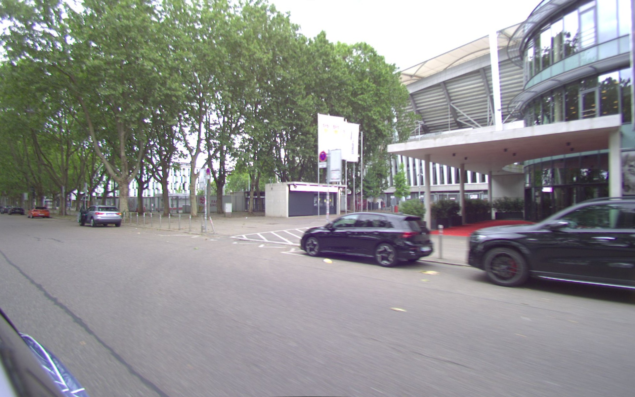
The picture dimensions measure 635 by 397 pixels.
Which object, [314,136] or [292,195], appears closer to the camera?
[292,195]

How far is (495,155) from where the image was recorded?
18.7 m

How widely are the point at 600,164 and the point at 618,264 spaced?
2305 centimetres

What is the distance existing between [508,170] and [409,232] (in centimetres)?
2460

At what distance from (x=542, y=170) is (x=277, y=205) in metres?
22.8

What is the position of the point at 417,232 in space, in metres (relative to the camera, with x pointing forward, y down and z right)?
(8.46, 0.87, 2.68)

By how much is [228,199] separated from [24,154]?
35.8m

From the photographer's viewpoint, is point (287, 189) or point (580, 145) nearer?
point (580, 145)

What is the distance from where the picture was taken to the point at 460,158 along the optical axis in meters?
20.1

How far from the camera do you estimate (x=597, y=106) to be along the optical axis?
715 inches

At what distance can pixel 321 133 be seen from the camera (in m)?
32.2

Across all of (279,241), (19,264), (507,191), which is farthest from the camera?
(507,191)

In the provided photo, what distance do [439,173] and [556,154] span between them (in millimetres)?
47524

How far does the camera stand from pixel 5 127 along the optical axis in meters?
38.1

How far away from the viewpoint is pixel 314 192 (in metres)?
36.9

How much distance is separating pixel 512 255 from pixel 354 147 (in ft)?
98.1

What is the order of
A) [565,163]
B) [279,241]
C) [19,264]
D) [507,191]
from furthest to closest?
[507,191], [565,163], [279,241], [19,264]

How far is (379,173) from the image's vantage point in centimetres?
5297

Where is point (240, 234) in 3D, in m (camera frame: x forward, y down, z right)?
(18.77, 2.05, -4.09)

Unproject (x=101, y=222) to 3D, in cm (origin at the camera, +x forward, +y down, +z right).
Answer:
(2328, 170, -1489)

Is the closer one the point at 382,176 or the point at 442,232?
the point at 442,232

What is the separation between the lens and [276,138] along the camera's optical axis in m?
38.3

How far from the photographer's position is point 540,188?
22.1m
